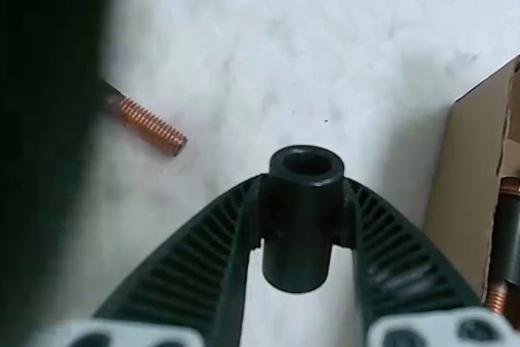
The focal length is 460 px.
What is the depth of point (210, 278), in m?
0.09
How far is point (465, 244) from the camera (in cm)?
16.5
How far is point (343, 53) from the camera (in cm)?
22.1
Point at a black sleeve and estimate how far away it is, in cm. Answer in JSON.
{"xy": [301, 215], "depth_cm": 12.1}
